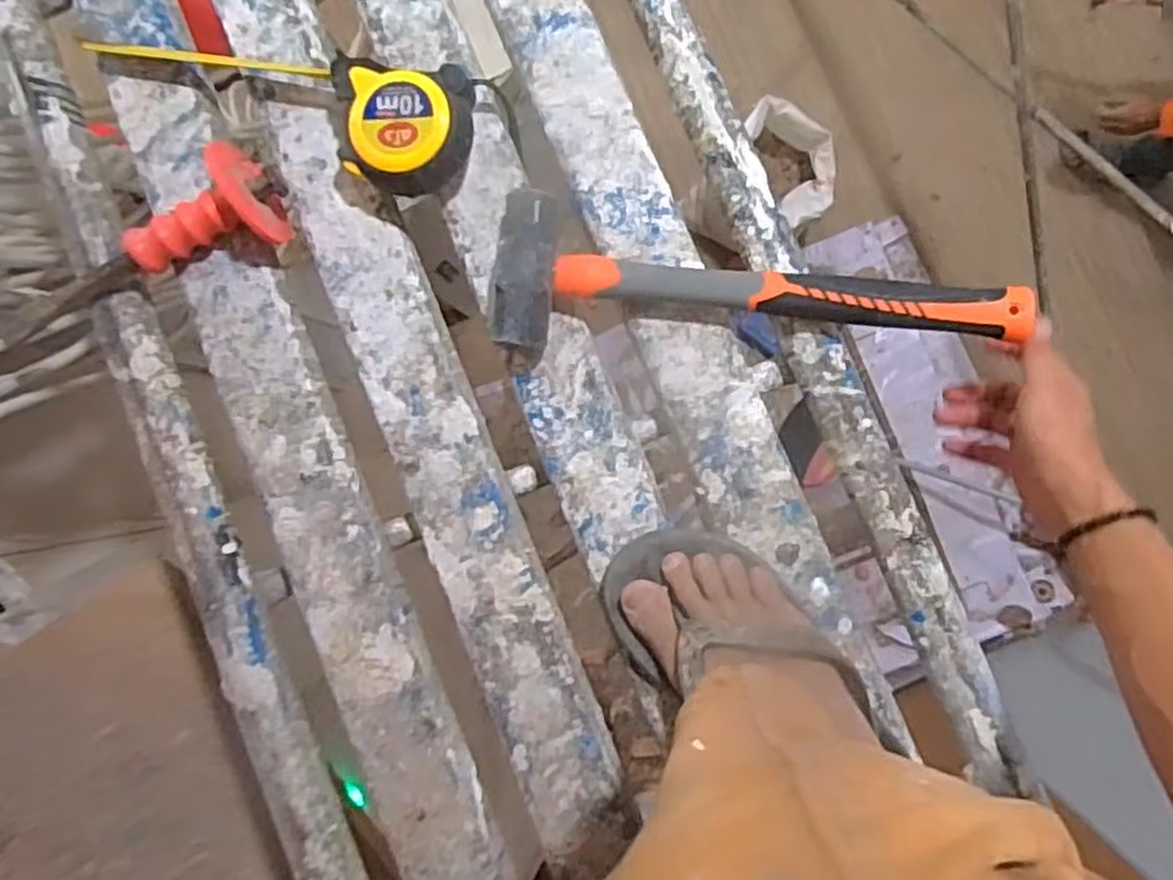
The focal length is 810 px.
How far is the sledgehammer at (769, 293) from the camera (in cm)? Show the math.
Edge pixels: (498, 241), (1026, 342)
Physical size parallel to the image plane ≈ 37.0 cm
Apparent size = sqrt((1026 - 498)^2 + (342 - 241)^2) = 538 px
Distance from the camera = focal length * physical size / apparent size = 810 * 37.0 / 538 = 55.7 cm
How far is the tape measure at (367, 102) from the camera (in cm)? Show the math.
Edge pixels: (96, 55), (495, 86)
Physical size parallel to the image plane ≈ 28.4 cm
Apparent size = sqrt((495 - 96)^2 + (86 - 55)^2) = 400 px
Distance from the camera = focal length * physical size / apparent size = 810 * 28.4 / 400 = 57.5 cm
